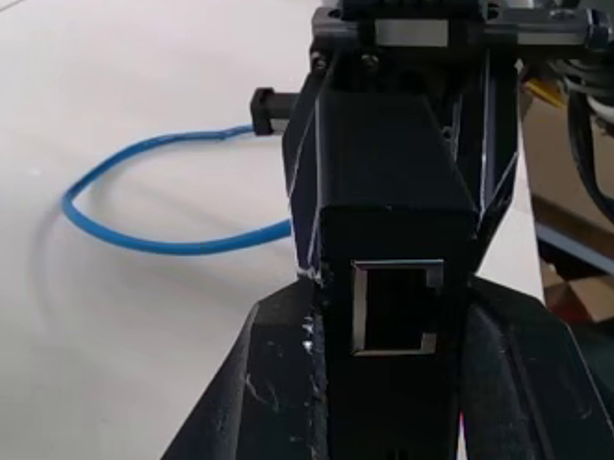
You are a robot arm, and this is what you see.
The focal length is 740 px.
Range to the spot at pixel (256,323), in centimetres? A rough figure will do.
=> Roughly 8 centimetres.
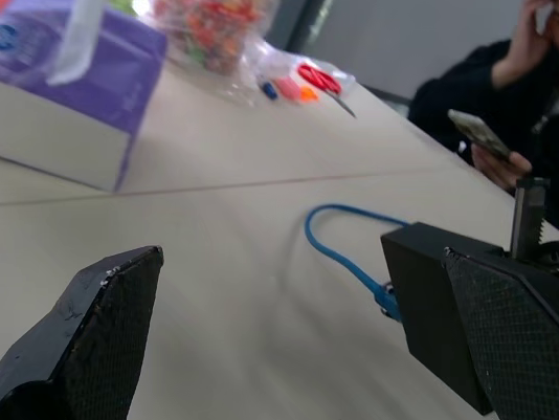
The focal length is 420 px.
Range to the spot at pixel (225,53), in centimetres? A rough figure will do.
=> Roughly 45 centimetres.
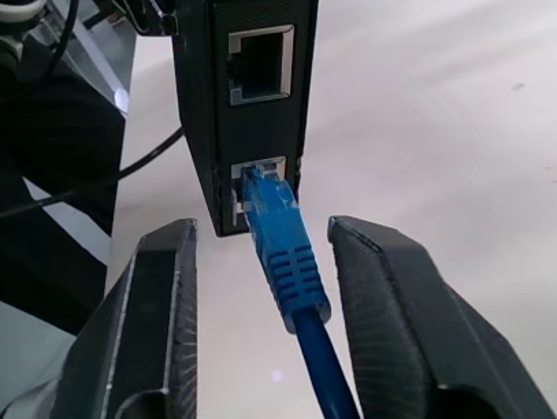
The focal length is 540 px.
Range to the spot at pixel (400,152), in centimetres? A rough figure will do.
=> Roughly 29 centimetres.
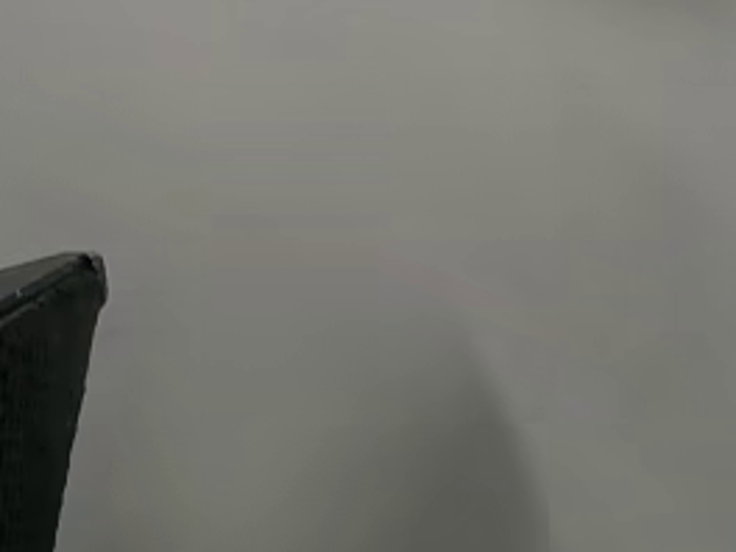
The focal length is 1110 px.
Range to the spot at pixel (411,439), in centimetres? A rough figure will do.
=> Roughly 12 centimetres.
